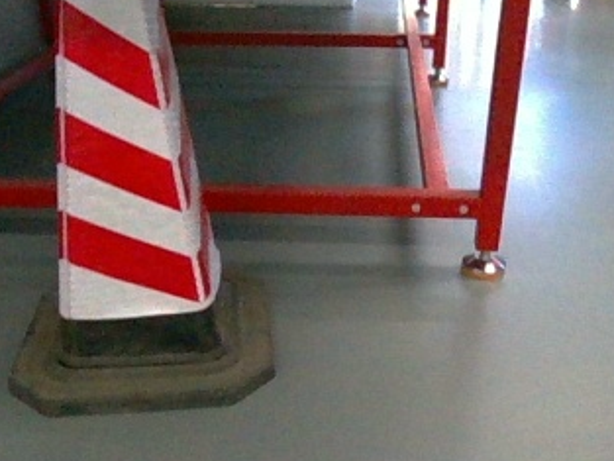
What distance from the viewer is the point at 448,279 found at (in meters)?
1.382

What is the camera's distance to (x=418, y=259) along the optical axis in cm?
145.0

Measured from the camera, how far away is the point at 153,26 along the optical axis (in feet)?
3.247

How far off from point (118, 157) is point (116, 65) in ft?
0.366

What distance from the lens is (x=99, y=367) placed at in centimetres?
108.2

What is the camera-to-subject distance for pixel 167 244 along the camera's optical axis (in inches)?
41.47

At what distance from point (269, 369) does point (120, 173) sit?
33.4cm

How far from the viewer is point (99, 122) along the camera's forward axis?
3.286 ft

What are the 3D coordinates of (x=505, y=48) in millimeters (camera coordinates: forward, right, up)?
(1221, 300, 274)

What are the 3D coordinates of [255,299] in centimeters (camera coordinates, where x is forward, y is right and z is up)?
(126.1, -8.2, -11.2)

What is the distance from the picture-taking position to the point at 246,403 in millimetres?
1056

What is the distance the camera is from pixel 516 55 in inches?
48.29

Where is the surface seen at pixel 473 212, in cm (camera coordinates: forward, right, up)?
(134.8, 28.5, 2.8)

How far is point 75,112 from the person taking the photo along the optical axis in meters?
0.996
